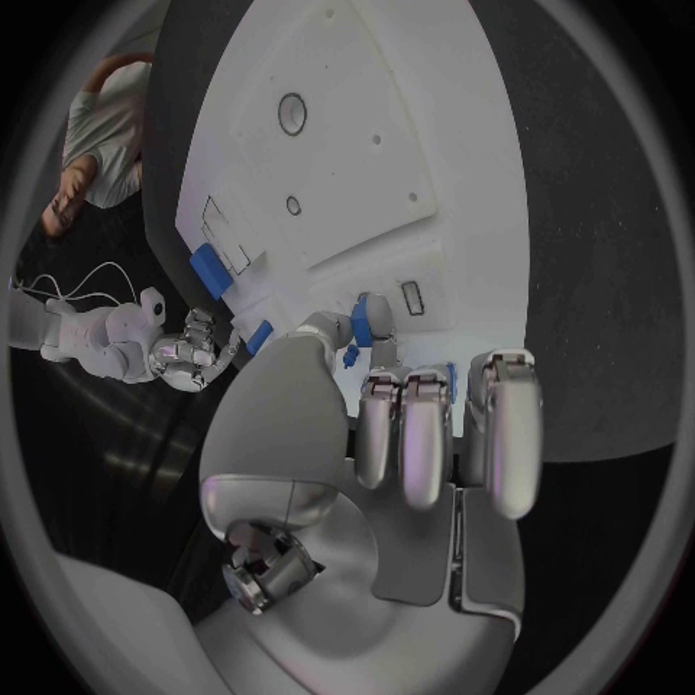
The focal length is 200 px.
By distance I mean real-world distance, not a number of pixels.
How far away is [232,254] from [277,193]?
0.276ft

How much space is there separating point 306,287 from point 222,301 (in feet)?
0.764

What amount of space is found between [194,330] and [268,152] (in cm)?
29.4

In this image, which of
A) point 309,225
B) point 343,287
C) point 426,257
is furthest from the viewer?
point 343,287

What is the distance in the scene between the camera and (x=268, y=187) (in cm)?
11.5

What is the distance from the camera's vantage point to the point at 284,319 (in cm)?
21.9

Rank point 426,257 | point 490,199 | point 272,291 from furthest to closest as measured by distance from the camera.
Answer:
point 272,291 → point 426,257 → point 490,199

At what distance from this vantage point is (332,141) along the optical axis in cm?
8.2

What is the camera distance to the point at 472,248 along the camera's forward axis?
0.093 metres

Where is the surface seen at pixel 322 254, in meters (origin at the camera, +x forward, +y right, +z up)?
(0.135, -0.020, 0.055)

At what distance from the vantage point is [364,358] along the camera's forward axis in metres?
0.207

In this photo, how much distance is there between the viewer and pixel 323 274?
15.7 centimetres

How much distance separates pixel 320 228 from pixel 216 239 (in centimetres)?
13.9

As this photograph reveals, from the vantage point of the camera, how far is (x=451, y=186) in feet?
0.259

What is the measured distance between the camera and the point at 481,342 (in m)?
0.126

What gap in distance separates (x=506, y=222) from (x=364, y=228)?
0.268 feet

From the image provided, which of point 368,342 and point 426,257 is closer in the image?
point 426,257

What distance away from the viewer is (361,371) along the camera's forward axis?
0.743ft

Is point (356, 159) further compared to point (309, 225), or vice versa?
point (309, 225)

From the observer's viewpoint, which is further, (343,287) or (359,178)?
(343,287)

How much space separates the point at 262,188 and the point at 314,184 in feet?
0.159

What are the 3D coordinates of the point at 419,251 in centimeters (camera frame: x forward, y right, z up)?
(10.4, 4.1, 4.6)

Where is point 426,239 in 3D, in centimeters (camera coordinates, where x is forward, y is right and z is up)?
(10.3, 4.6, 5.2)
